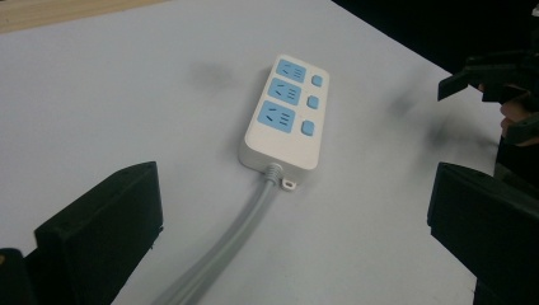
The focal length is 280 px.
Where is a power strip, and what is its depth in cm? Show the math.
Location: (281, 142)
Edge pixels: (256, 109), (321, 136)
Size in pixels = √((321 - 256)² + (136 - 109)²) = 70 px
Physical size ≈ 6.9 cm
Depth = focal length × physical size / size in pixels = 280 × 6.9 / 70 = 27.6 cm
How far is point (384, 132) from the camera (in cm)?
34.8
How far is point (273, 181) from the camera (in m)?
0.253
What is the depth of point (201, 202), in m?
0.226
